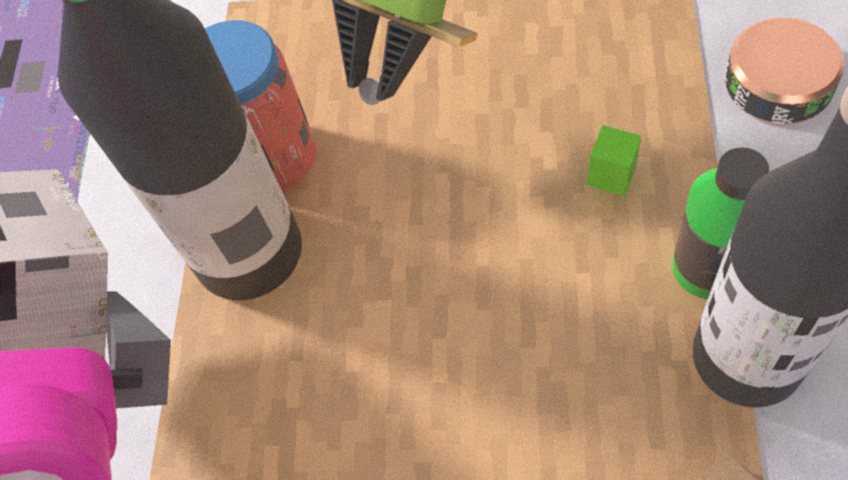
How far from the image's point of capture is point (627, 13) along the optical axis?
79.9 centimetres

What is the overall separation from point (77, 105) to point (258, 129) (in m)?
0.18

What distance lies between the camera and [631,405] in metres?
0.64

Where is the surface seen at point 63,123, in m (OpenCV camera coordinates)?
(-0.638, -0.206, 1.645)

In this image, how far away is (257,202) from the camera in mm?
625

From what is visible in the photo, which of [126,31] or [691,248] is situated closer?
[126,31]

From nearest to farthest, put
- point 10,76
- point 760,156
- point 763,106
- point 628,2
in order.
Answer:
point 760,156 → point 763,106 → point 628,2 → point 10,76

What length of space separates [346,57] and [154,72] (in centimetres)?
18.4

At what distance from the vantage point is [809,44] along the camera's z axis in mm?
723

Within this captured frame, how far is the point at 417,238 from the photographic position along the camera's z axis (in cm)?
71.7

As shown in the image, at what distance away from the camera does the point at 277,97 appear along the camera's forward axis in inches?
26.13

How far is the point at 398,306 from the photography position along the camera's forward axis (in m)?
0.69

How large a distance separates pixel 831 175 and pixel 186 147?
1.129 feet

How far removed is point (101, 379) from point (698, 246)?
0.38 meters

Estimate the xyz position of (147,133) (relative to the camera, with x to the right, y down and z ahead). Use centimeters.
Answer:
(-15.4, -5.9, 51.7)

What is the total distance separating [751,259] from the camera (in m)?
0.48

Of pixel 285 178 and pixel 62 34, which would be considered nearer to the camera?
pixel 62 34
